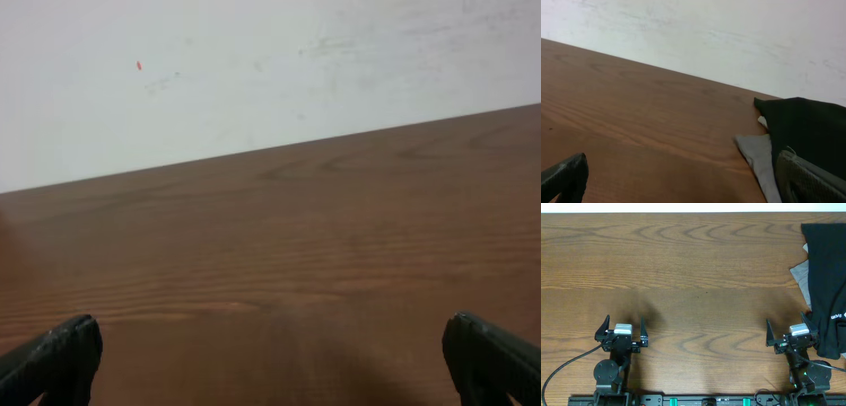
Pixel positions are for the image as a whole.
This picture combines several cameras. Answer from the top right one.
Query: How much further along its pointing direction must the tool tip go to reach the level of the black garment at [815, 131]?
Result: Roughly 249 millimetres
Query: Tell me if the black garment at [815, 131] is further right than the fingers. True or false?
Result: True
